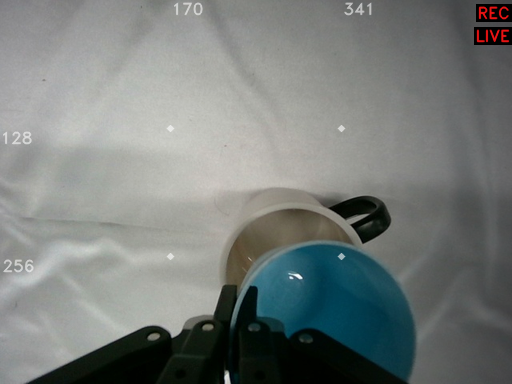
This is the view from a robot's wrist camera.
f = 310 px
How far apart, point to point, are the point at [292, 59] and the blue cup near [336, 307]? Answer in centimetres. 19.3 centimetres
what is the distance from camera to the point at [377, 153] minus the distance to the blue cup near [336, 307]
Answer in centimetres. 8.7 centimetres
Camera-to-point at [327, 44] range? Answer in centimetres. 25.2 centimetres
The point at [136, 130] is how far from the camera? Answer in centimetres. 26.6 centimetres
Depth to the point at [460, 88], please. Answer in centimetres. 25.8 centimetres
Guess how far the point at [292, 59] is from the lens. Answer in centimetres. 25.5 centimetres
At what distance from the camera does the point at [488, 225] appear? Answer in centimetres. 27.8 centimetres
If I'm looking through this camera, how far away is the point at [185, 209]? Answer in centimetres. 27.7 centimetres
